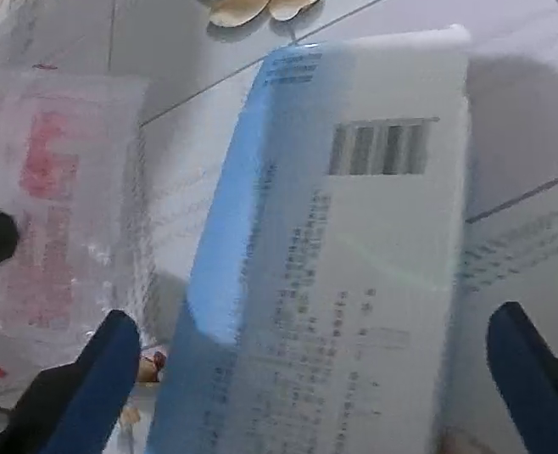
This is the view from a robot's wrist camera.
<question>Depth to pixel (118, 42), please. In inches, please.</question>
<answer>About 10.4 in</answer>
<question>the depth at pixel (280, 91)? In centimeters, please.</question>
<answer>About 15.1 cm</answer>
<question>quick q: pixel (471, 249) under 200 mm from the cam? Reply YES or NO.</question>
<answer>YES</answer>
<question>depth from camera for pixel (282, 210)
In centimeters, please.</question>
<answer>About 13.4 cm</answer>
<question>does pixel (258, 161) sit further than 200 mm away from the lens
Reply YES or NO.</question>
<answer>NO</answer>
